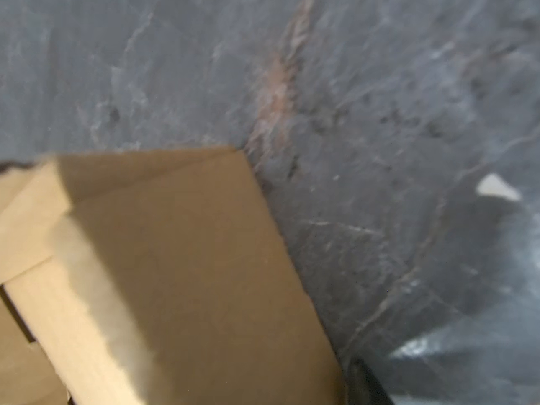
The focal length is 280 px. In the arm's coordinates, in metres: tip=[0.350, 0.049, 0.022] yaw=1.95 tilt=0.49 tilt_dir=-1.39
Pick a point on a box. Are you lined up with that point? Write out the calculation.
Box: pixel (58, 331)
Where the gripper would land: (301, 349)
Gap right in the image ~ -0.193 m
Gap up in the image ~ -0.069 m (as if seen from straight overhead; perspective puts the point's pixel above the landing spot)
Image right, in the arm's axes = (cos(yaw), sin(yaw)) = (cos(1.95), sin(1.95)) = (-0.370, 0.929)
Image up, in the arm's axes = (-sin(yaw), cos(yaw)) = (-0.929, -0.370)
Move = gap right * image right + gap up * image up = -0.193 * (-0.370, 0.929) + (-0.069) * (-0.929, -0.370) = (0.136, -0.154) m
Target = tip + move = (0.350, 0.049) + (0.136, -0.154) = (0.486, -0.105) m
Length of the move = sqrt(0.136**2 + (-0.154)**2) = 0.205 m
Lined up (within 0.02 m)? 0.205 >= 0.02, so no
